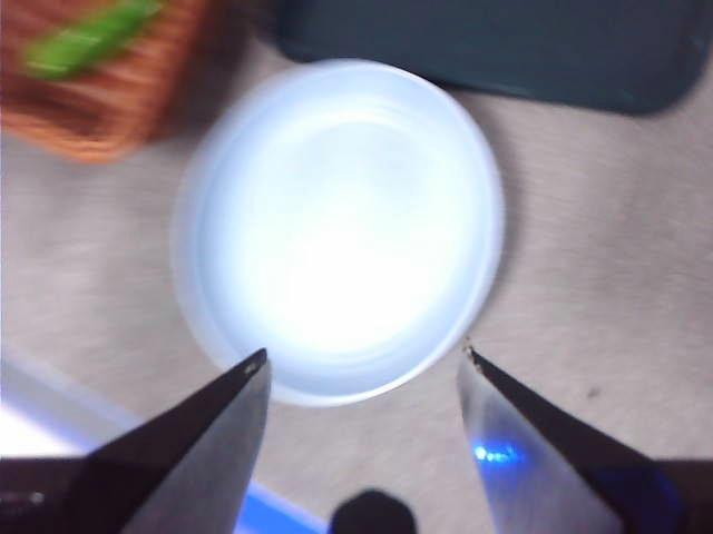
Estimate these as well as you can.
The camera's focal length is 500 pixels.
A straight line from the plate seen at (222, 179) to point (400, 359) would be 18 cm long.
When the plate seen at (222, 179) and point (235, 377) are compared by distance to the camera, the closer is point (235, 377).
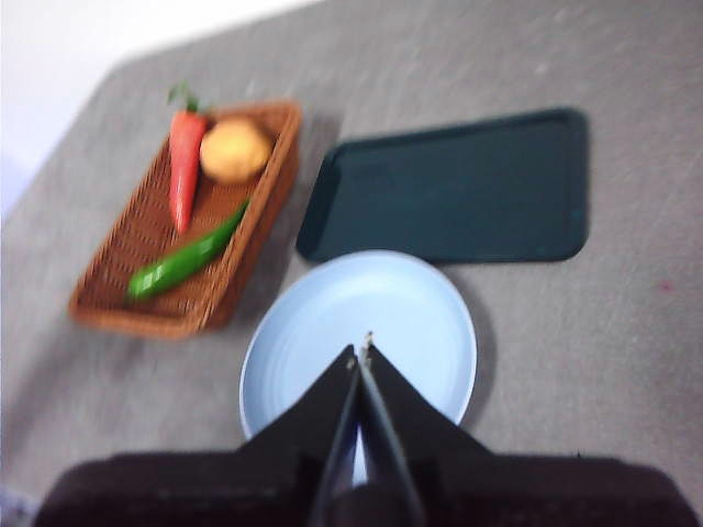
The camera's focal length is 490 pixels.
A straight line from the dark tray seen at (461, 188) to point (597, 368) would be 20 cm long.
When point (444, 17) and the dark tray seen at (461, 188) are compared by distance to the camera, the closer is the dark tray seen at (461, 188).
